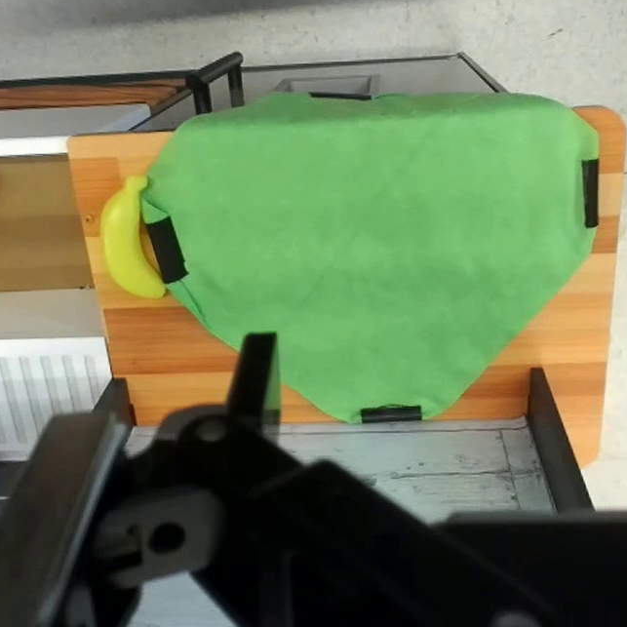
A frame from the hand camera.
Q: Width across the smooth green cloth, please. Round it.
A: 31 cm.
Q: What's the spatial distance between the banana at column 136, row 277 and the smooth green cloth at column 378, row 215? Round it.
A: 19 cm.
